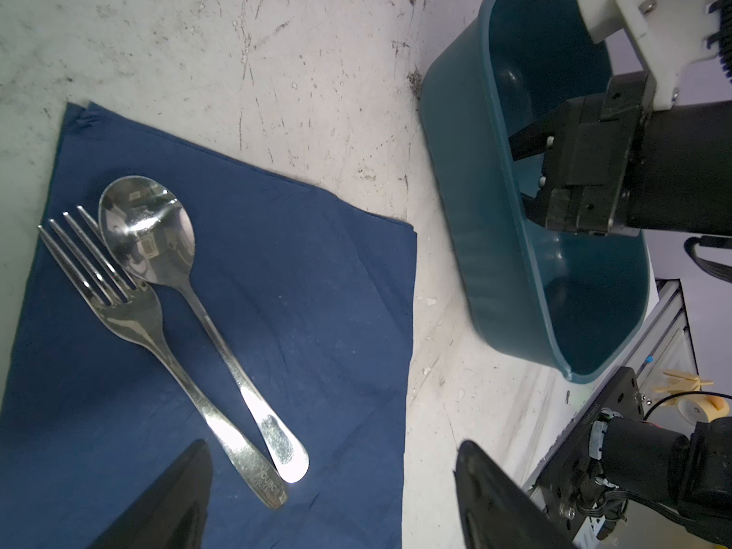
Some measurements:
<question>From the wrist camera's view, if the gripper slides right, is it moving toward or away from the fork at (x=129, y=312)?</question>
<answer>away from</answer>
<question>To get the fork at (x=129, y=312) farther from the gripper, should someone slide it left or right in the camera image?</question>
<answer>left</answer>
